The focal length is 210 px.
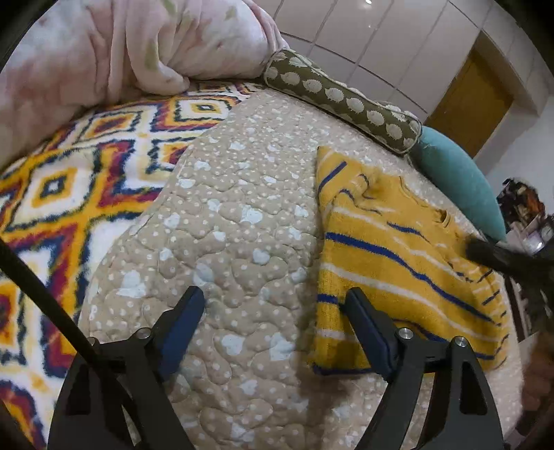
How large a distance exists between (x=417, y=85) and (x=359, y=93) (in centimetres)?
174.7

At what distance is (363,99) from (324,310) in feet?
1.526

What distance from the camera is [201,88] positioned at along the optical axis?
0.325 m

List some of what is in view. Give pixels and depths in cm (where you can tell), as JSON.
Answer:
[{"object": "pink floral duvet", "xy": [138, 45]}, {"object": "wooden door", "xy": [474, 104]}, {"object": "beige quilted bedspread", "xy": [235, 222], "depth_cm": 15.2}, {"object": "teal pillow", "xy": [460, 187]}]

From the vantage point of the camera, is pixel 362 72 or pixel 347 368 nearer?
pixel 347 368

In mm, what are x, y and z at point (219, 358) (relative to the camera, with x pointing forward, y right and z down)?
(93, -29, 65)

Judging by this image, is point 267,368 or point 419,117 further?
point 419,117

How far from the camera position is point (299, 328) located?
0.119m

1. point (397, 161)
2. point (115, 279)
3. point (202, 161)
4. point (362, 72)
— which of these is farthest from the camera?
point (362, 72)

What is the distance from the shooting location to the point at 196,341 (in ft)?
0.308

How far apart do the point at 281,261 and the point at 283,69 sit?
17.56 inches

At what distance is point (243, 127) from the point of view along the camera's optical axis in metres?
0.247

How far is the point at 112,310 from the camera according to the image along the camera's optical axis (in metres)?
0.082

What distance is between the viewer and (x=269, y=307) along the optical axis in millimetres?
121

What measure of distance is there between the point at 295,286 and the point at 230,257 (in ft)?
0.152

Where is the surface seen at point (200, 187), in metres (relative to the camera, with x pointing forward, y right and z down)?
(0.157, -0.059, -0.035)

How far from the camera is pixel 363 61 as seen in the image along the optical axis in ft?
4.210

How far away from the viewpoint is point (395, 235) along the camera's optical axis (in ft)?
0.460
